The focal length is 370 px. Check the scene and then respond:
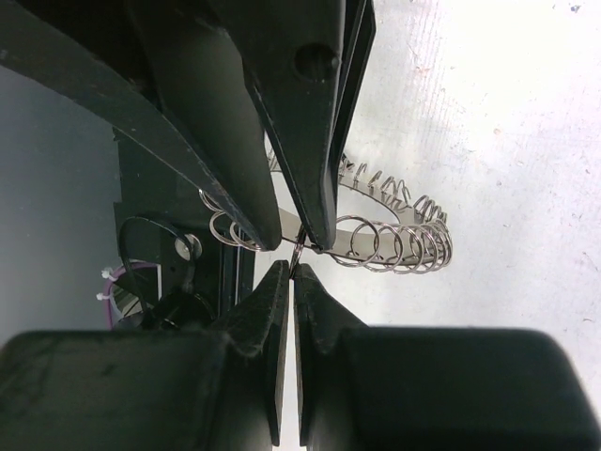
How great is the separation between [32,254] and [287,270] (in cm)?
44.2

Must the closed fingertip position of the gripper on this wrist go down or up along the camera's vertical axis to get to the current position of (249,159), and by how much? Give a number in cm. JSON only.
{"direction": "up", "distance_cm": 3.8}

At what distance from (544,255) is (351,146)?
0.192 metres

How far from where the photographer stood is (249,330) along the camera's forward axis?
0.080 metres

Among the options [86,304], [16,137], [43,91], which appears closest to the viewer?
[43,91]

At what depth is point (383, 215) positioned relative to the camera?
0.309m

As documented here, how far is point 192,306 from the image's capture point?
1.240 feet

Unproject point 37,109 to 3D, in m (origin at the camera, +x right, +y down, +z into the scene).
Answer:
(-0.271, -0.119, 0.379)

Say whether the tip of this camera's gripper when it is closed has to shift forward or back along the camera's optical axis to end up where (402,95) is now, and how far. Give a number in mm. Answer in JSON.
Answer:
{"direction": "forward", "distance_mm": 152}

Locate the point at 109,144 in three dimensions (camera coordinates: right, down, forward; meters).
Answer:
(-0.193, -0.082, 0.374)

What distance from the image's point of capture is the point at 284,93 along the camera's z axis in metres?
0.073

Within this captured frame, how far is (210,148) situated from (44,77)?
0.118 feet

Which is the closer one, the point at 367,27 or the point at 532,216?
the point at 367,27

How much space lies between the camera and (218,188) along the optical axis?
10.2cm

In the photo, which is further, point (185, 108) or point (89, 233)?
point (89, 233)

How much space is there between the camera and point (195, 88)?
8.4 centimetres

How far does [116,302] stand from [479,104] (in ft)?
1.422

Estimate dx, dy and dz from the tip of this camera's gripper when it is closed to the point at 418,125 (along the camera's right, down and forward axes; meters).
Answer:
(0.102, -0.101, 0.157)

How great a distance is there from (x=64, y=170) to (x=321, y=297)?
1.310 feet

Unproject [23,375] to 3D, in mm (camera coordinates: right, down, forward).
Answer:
(-23, 13, 31)

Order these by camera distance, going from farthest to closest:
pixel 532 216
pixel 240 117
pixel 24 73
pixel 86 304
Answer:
pixel 86 304 → pixel 532 216 → pixel 240 117 → pixel 24 73

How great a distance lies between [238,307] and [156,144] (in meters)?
0.046

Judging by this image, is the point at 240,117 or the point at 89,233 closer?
the point at 240,117

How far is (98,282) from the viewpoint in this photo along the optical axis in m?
0.438

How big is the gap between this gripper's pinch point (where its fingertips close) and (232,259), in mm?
247

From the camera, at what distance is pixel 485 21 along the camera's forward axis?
10.73 inches

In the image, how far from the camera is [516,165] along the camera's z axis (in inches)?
11.80
